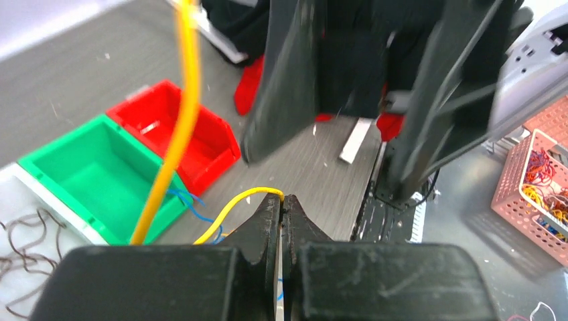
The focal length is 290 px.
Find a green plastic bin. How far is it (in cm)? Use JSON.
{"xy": [95, 166], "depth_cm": 45.3}
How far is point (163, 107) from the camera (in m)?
0.515
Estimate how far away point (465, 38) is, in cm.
10.2
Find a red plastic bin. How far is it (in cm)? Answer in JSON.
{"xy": [147, 114], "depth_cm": 49.6}
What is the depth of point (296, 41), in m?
0.144
